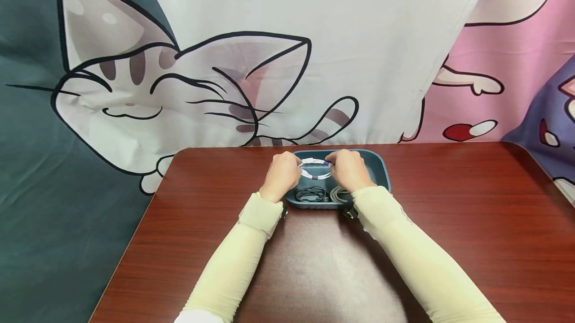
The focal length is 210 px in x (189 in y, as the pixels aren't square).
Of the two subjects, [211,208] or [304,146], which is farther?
[304,146]

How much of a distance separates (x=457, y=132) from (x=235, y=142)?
620mm

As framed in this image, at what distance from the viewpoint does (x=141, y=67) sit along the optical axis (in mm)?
399

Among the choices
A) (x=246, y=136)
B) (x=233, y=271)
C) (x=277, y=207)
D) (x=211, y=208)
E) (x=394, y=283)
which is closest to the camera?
(x=233, y=271)

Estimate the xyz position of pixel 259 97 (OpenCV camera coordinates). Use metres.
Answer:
(-0.066, -0.163, 0.477)

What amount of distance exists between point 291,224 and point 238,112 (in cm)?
33.0

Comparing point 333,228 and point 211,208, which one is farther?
point 211,208

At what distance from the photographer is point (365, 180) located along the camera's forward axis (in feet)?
1.228

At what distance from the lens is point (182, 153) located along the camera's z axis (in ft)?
2.222

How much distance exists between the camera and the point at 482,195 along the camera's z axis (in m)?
0.490

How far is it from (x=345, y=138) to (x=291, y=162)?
0.853 ft

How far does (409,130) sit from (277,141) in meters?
0.368

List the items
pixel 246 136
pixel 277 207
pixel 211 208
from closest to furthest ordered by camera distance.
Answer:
pixel 277 207 → pixel 211 208 → pixel 246 136

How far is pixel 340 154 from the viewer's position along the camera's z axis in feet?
1.352

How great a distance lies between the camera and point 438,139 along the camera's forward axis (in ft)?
1.918

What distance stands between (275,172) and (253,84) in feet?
0.721

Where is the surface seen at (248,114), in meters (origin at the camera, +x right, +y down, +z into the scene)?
(-0.100, -0.134, 0.525)

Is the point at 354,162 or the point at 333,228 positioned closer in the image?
the point at 354,162

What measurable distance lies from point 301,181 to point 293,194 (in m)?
0.053

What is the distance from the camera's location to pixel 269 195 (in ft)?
1.217

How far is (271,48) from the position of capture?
38.4 cm

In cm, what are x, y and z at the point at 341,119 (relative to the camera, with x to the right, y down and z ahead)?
(13.7, -12.3, 54.6)

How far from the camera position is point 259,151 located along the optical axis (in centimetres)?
66.7
